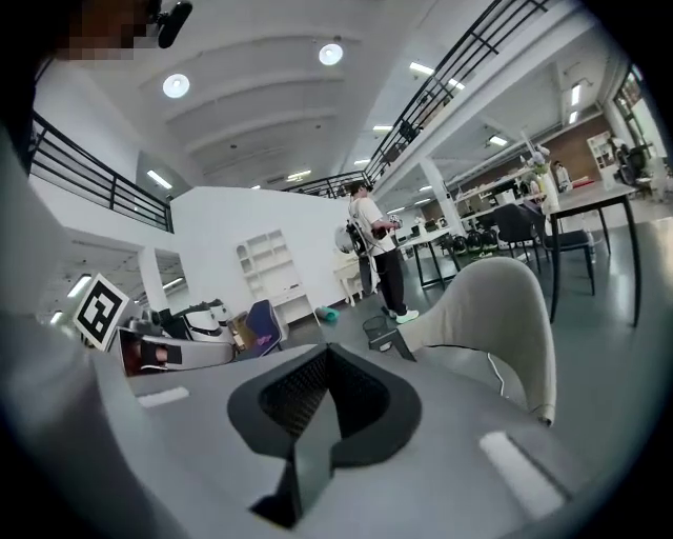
Q1. Find the distance between the spot at pixel (x=223, y=144) and the camera.
A1. 3.89 meters.

Q2. Find the distance between the spot at pixel (x=463, y=211) and the camera.
A2. 3.39 meters.

Q3. Find the distance between the spot at pixel (x=381, y=123) and the camera.
A3. 4.98 meters.

Q4. Find the distance between the spot at pixel (x=251, y=325) and the camera.
A4. 1.56 meters.

Q5. Find the distance between the spot at pixel (x=313, y=261) and the camera.
A5. 3.16 meters.

Q6. Find the distance between the spot at pixel (x=285, y=295) and the camera.
A6. 2.67 meters.

